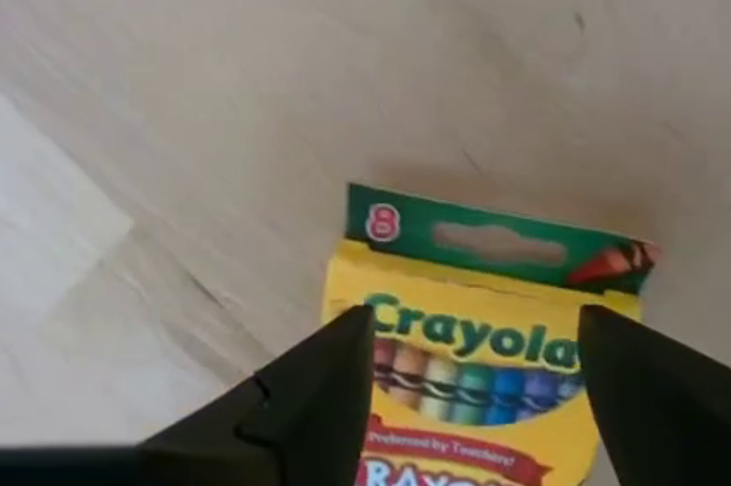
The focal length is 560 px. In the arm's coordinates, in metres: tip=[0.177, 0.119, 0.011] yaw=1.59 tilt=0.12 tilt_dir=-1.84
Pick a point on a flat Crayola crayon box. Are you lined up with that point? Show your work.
Flat Crayola crayon box: pixel (459, 385)
Spot straight below the gripper: (486, 303)
Gap right in the picture ≈ -0.005 m
Gap up in the picture ≈ -0.019 m
Picture right, in the arm's axes = (cos(yaw), sin(yaw)) = (cos(1.59), sin(1.59)) = (-0.019, 1.000)
Picture up, in the arm's axes = (-sin(yaw), cos(yaw)) = (-1.000, -0.019)
Move = gap right × picture right + gap up × picture up = -0.005 × (-0.019, 1.000) + (-0.019) × (-1.000, -0.019) = (0.019, -0.005) m
New position = tip + move = (0.177, 0.119) + (0.019, -0.005) = (0.196, 0.114) m
Distance to move = √(0.019² + (-0.005)²) = 0.01965 m
Lined up (within 0.02 m)? 0.01965 < 0.02, so yes
